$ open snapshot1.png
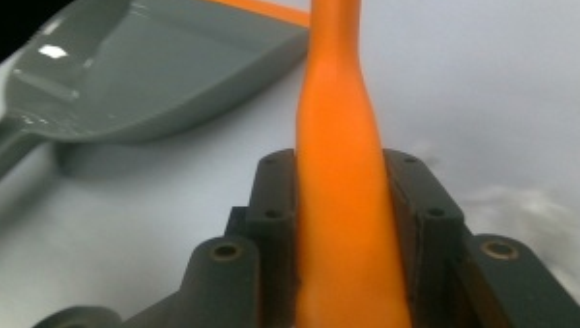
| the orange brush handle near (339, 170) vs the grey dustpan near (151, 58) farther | The grey dustpan |
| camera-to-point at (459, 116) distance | 17.4 cm |
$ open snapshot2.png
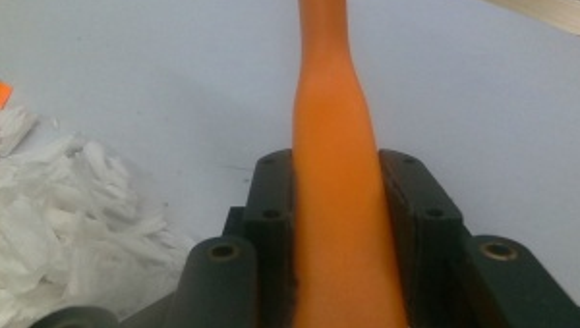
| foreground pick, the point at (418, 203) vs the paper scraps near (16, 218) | The point at (418, 203) |
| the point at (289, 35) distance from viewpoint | 25.4 cm |
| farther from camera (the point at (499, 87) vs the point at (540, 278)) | The point at (499, 87) |
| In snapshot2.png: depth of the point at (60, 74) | 22.1 cm |
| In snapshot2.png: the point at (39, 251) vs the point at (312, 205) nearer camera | The point at (312, 205) |
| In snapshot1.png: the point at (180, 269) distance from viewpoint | 17.5 cm |
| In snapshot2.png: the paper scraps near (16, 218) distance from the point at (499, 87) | 23.5 cm |
